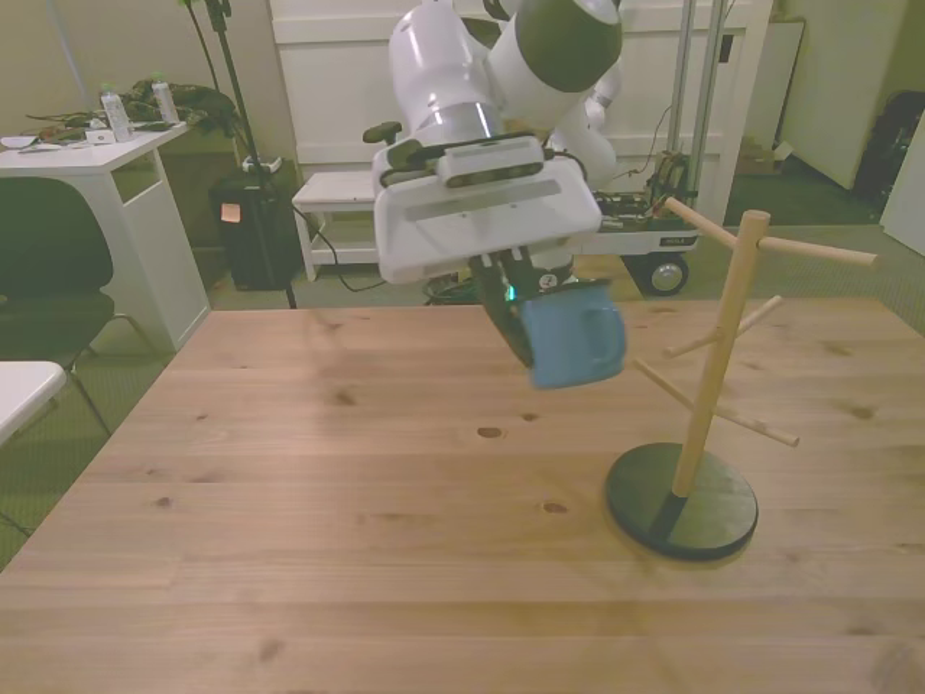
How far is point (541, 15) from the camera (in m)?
0.475
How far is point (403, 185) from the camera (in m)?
0.481
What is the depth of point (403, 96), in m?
0.520
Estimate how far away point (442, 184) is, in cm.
49.1
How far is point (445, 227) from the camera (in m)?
0.482
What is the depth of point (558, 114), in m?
0.551
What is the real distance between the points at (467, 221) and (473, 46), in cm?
17.6
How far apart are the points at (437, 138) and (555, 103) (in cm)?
12.9
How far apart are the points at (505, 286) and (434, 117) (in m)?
0.159
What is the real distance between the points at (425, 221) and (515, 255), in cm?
8.1
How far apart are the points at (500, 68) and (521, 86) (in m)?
0.027
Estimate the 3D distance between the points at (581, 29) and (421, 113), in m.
0.150
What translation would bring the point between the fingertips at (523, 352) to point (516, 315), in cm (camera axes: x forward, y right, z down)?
-0.3, -0.6, -3.0
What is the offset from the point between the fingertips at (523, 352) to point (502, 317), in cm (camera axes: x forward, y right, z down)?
-0.5, -1.9, -2.9
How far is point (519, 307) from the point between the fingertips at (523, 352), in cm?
3.8
